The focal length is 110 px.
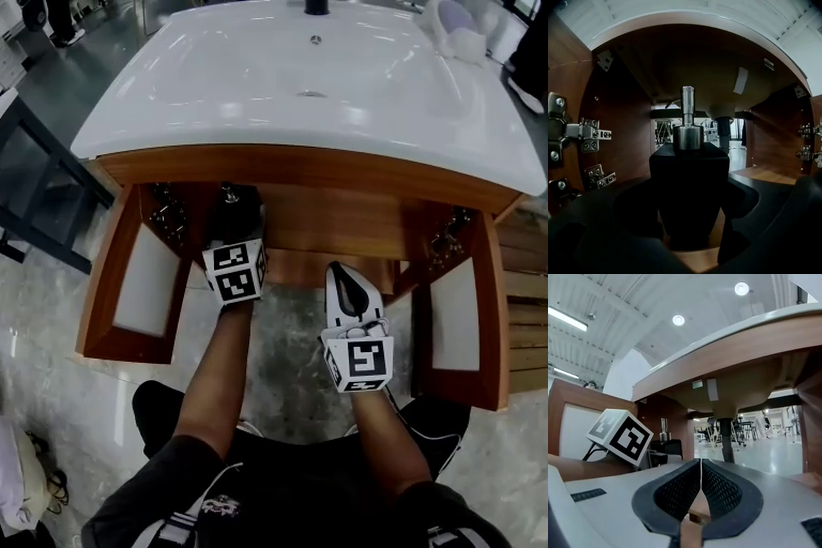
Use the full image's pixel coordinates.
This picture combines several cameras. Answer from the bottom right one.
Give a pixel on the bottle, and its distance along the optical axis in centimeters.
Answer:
(664, 435), 28.5 centimeters

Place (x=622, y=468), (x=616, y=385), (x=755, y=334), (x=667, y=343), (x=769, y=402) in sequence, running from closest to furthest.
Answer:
1. (x=755, y=334)
2. (x=622, y=468)
3. (x=769, y=402)
4. (x=616, y=385)
5. (x=667, y=343)

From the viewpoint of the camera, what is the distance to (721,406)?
0.297m

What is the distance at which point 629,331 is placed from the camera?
2.156 m

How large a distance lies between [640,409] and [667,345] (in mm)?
6978

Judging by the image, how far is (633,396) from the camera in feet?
1.229

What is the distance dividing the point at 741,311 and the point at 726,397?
5564 millimetres

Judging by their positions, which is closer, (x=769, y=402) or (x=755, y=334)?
(x=755, y=334)

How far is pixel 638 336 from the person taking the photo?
2.106m

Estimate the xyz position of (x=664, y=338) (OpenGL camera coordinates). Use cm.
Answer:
(-128.8, 417.2, -546.6)

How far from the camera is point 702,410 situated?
383 mm

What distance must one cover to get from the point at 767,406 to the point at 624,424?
49.3 centimetres

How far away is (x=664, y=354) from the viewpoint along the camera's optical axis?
682.0 centimetres

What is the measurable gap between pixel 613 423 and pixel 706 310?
577.4cm

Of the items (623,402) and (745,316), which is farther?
(745,316)

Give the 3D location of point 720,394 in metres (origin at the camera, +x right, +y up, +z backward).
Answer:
(0.092, 0.043, -0.264)

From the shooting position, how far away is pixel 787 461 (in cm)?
70.2

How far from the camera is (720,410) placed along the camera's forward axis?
305 millimetres
